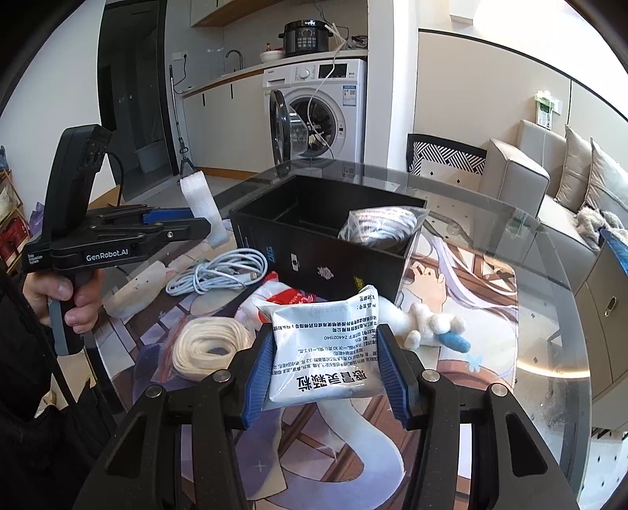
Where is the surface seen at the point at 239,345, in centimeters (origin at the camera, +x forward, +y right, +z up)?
(16.8, -6.6, -5.6)

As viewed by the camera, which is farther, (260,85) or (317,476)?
(260,85)

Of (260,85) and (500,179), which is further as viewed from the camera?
(260,85)

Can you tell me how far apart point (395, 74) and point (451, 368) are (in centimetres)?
116.4

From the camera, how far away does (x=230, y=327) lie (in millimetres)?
181

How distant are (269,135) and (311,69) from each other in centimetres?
56.3

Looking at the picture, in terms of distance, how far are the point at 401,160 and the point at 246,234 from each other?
1326 millimetres

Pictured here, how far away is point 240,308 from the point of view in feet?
0.656

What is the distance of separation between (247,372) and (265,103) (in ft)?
4.787

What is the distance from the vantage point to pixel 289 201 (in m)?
0.305

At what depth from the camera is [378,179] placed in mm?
544

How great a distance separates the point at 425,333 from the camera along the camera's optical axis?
16.2 centimetres

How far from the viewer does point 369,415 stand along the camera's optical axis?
0.482 feet

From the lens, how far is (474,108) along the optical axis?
100.2cm

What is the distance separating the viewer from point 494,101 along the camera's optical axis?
0.893 metres

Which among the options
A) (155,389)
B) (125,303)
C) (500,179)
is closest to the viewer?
(155,389)

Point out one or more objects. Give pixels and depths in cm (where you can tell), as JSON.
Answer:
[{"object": "anime mat", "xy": [463, 283], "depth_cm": 24.5}, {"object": "bagged cable coil", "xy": [377, 228]}, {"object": "white printed sachet", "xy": [326, 345], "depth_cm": 11.0}]

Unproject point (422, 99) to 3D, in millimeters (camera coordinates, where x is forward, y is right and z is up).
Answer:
(1155, 616, 1100)
